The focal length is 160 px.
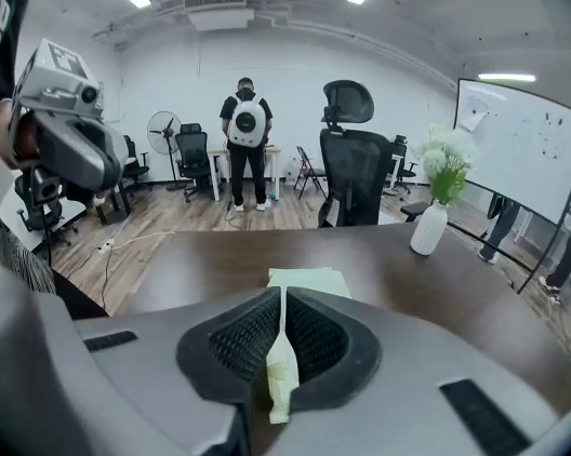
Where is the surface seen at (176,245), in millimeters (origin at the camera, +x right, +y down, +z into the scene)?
(-249, 45, 335)

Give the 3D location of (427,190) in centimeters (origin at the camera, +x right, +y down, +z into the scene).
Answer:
(368.6, -87.8, 333.2)

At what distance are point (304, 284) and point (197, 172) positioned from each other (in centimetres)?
275.7

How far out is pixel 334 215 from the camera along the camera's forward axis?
0.919m

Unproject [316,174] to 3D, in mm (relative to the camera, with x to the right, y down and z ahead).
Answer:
(470, -810, 2352)

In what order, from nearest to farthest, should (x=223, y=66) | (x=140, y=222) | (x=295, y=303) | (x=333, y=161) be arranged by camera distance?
(x=295, y=303) < (x=333, y=161) < (x=140, y=222) < (x=223, y=66)

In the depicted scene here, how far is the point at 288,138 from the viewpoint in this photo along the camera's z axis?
2731 millimetres

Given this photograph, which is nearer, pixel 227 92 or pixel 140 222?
pixel 140 222

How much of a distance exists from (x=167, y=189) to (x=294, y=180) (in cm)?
255.6

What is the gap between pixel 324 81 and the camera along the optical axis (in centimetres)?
220.7

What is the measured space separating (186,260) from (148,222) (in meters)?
2.165

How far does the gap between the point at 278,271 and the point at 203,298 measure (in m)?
0.128

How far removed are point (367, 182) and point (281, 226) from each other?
127.8 centimetres

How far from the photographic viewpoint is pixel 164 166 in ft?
9.094

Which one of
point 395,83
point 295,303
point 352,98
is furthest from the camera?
point 395,83

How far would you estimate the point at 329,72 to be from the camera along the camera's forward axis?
212.1 cm

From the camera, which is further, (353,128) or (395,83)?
(395,83)

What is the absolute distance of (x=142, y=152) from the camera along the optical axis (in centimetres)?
251.1

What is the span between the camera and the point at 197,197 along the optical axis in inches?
96.82

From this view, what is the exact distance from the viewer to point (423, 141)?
0.777ft

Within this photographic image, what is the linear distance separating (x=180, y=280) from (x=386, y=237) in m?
0.475

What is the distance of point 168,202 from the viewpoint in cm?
225.4
